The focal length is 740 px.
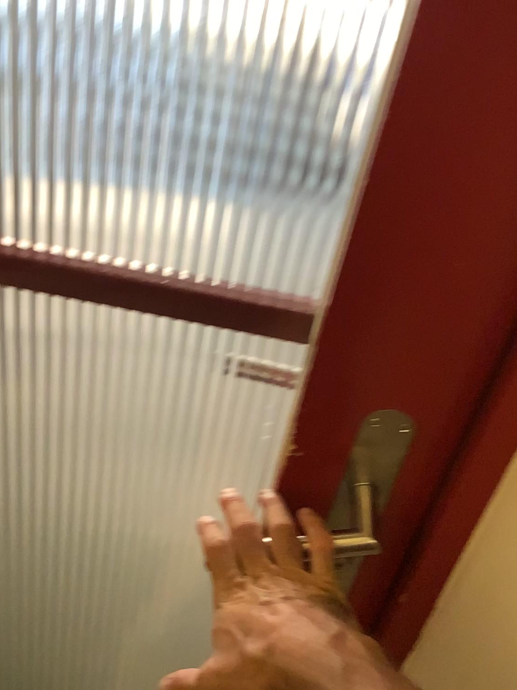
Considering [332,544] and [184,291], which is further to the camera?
[184,291]

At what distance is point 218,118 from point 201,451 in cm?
105

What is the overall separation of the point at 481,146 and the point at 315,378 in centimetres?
19

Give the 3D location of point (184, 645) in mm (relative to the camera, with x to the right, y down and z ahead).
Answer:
(-120, 484, 1193)

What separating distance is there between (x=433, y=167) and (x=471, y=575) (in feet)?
0.93

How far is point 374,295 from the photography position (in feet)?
1.55

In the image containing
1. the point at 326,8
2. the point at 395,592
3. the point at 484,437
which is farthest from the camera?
the point at 326,8

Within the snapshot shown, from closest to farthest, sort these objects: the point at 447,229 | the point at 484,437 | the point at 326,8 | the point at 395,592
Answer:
the point at 447,229 → the point at 484,437 → the point at 395,592 → the point at 326,8

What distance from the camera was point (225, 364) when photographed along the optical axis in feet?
4.47

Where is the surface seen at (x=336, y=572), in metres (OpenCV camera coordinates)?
(0.06, 0.17, 0.57)

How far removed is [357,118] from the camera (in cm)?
104

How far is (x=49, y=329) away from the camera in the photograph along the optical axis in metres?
2.33

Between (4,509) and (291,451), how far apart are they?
4.44 ft

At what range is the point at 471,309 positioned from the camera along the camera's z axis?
1.56 ft

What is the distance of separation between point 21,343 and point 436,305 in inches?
76.5

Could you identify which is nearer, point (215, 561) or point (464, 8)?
point (464, 8)

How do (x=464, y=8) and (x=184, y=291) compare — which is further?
(x=184, y=291)

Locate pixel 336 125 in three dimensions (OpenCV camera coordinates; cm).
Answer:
(11, -31, 104)

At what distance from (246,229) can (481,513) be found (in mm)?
765

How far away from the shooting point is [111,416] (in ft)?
6.74

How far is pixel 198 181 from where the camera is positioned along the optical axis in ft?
4.08

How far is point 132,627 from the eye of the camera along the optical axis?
1.47 m

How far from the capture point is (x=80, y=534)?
172 centimetres
